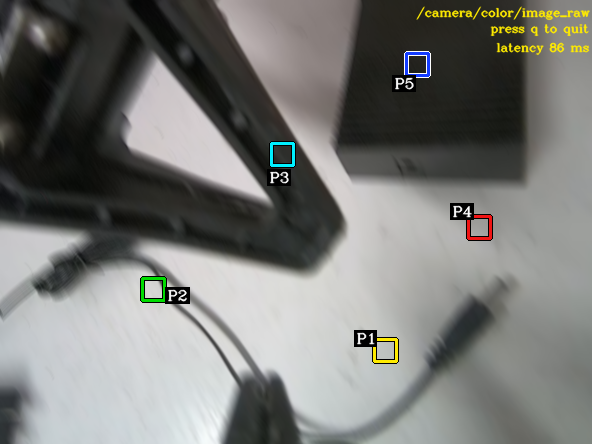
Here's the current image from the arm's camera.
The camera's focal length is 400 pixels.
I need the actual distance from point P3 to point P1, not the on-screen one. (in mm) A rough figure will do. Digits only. 105
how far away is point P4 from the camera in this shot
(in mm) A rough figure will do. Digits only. 158
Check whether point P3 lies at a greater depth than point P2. no
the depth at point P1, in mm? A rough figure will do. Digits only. 159
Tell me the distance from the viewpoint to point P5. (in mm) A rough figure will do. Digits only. 159
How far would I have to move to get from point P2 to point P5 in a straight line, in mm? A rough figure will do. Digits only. 162
